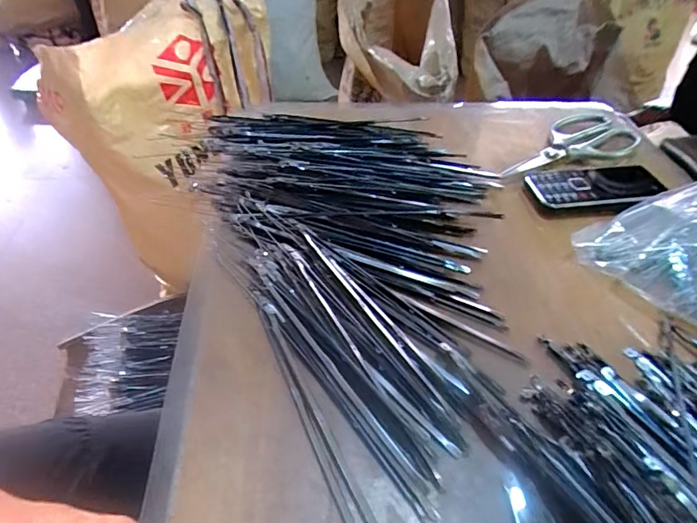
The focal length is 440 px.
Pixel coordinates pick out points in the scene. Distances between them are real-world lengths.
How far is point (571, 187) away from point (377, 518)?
0.33 metres

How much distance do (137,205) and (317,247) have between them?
0.59m

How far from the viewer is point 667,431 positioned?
0.760ft

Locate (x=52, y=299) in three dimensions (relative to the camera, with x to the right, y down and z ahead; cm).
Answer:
(-74.4, 9.6, 110.5)

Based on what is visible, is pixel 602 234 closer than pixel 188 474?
No

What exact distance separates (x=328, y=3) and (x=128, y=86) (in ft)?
4.97

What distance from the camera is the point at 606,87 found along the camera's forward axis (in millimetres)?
768

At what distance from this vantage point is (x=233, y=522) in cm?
22.5

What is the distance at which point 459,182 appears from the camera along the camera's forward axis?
423 millimetres

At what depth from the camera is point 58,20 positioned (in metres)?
1.82

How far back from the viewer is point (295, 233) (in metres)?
0.35

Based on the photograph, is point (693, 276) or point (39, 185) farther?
point (39, 185)

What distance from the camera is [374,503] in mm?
233

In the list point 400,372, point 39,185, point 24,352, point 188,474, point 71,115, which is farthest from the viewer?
point 39,185

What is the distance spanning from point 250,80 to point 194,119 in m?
0.18

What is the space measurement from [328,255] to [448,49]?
53.2 cm

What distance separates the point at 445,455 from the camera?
250 mm

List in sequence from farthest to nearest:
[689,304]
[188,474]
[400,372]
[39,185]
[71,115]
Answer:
1. [39,185]
2. [71,115]
3. [689,304]
4. [400,372]
5. [188,474]

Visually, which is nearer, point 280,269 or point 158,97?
point 280,269

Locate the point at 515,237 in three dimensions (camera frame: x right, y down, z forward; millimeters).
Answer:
(146, -21, 383)

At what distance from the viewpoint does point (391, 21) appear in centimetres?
101.1

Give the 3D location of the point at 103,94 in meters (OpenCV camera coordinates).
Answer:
(-0.376, -0.256, 0.673)

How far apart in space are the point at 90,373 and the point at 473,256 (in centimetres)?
76.7
